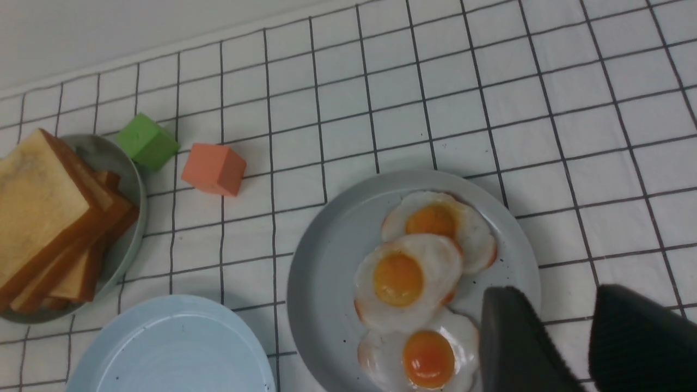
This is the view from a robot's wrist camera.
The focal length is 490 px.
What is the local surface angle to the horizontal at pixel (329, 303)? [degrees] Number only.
0
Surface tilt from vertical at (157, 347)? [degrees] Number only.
88
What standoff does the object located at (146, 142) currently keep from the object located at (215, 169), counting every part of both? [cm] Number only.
4.0
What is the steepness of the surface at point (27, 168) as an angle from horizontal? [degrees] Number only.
3
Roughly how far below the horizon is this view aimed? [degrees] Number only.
64
